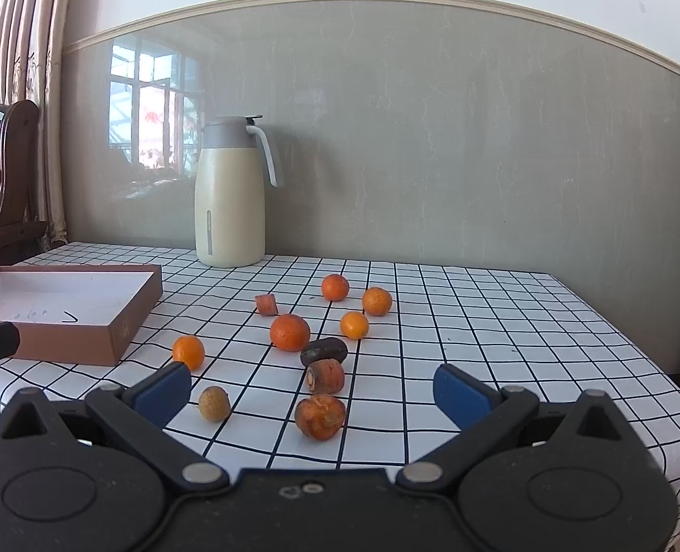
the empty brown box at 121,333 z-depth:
349 millimetres
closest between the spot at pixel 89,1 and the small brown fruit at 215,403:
the small brown fruit at 215,403
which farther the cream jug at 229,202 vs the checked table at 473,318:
the cream jug
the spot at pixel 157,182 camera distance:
785 millimetres
